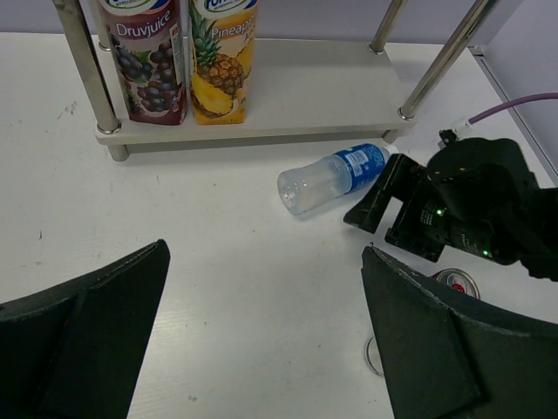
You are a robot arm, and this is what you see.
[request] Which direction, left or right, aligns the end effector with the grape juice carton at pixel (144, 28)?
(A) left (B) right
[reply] (A) left
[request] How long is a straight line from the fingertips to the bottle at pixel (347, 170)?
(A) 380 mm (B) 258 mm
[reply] (A) 380 mm
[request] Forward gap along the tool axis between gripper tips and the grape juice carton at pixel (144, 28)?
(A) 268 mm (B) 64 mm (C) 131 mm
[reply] (A) 268 mm
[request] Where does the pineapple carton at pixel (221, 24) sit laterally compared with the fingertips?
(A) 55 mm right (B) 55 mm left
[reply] (B) 55 mm left
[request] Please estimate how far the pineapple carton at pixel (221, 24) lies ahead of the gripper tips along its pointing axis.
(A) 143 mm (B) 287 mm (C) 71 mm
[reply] (B) 287 mm
